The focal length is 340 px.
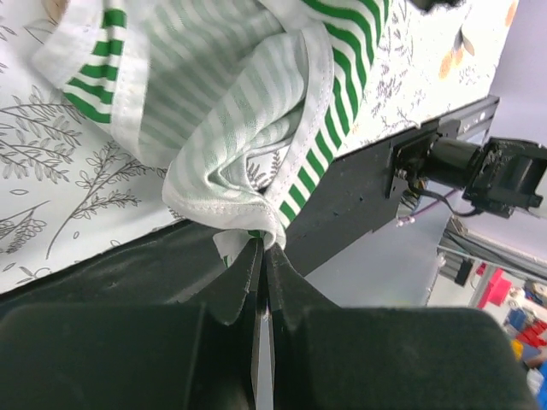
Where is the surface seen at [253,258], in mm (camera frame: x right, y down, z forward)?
(-5, 18, 118)

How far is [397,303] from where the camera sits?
67.5 cm

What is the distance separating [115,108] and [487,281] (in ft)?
4.856

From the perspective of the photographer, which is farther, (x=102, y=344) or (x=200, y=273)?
(x=200, y=273)

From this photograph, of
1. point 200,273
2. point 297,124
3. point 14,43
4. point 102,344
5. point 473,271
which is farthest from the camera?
point 473,271

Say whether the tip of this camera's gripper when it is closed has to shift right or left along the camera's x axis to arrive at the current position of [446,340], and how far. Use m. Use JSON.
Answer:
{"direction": "right", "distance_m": 0.018}

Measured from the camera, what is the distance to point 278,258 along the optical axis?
0.119 m

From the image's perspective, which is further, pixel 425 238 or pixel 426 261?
pixel 426 261

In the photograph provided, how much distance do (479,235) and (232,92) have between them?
729 mm

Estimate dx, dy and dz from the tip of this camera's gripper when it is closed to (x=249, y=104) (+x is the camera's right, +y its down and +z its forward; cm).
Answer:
(-0.7, -6.4, 0.1)

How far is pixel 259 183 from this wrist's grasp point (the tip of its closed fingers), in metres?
0.105

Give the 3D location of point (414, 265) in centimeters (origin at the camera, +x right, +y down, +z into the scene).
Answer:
(29.4, 11.3, 66.2)

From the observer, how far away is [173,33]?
0.161 metres

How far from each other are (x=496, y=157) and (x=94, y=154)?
413mm

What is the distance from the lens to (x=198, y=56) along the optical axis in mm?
169

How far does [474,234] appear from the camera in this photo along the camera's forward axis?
70.5 cm

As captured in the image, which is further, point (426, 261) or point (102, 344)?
point (426, 261)

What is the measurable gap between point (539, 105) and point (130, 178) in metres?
0.701

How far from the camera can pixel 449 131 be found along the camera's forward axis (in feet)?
1.624

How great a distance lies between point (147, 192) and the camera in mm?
187

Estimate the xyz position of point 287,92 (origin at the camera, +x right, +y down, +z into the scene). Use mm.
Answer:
(10, -55, 160)

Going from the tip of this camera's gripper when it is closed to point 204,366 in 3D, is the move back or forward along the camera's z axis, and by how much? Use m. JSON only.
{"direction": "back", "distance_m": 0.114}

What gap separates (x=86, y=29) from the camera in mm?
126

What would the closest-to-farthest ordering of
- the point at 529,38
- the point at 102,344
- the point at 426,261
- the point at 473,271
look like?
the point at 102,344, the point at 529,38, the point at 426,261, the point at 473,271

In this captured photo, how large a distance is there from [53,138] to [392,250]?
1.617ft

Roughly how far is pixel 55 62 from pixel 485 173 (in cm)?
42.6

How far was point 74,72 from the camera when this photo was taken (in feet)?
0.424
